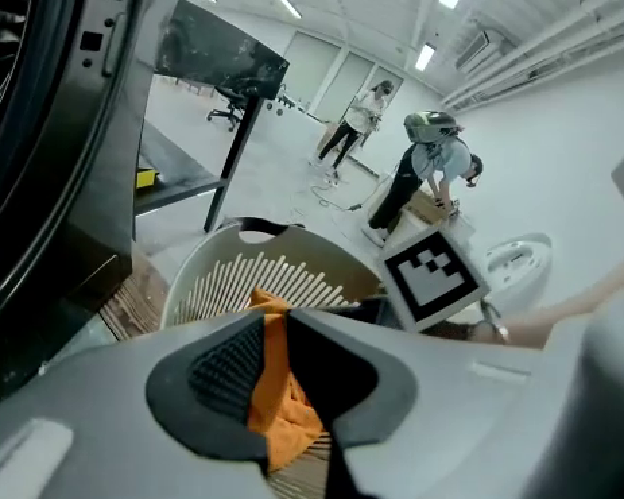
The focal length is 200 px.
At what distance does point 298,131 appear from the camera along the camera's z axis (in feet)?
8.24

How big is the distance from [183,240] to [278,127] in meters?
2.37

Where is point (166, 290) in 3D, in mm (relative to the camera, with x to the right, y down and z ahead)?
(-332, 108, 406)

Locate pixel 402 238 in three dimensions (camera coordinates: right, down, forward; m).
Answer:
(0.823, -0.087, 1.817)

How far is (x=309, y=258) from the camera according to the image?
358 millimetres

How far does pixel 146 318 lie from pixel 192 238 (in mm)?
624

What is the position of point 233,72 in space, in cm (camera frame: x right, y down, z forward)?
(-18.1, -42.9, 35.7)

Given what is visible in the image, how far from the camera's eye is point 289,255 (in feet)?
1.14

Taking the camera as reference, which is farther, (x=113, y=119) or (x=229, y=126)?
(x=229, y=126)

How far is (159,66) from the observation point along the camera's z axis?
208 mm

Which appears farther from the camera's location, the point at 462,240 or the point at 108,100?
the point at 462,240

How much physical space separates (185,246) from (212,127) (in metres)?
2.00

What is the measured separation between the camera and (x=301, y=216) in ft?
5.28

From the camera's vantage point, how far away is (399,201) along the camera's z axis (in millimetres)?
1879

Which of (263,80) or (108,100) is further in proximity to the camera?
(263,80)

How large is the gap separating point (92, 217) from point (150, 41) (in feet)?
0.73

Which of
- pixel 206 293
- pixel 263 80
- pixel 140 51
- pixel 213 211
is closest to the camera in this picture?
pixel 140 51

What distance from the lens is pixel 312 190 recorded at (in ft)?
6.86

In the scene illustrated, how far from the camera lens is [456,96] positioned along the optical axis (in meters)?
2.98

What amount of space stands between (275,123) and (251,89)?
2438mm

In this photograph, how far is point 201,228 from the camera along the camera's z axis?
0.95 m

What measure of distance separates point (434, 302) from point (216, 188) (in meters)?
0.80

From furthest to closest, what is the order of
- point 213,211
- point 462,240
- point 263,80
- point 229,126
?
1. point 229,126
2. point 462,240
3. point 213,211
4. point 263,80
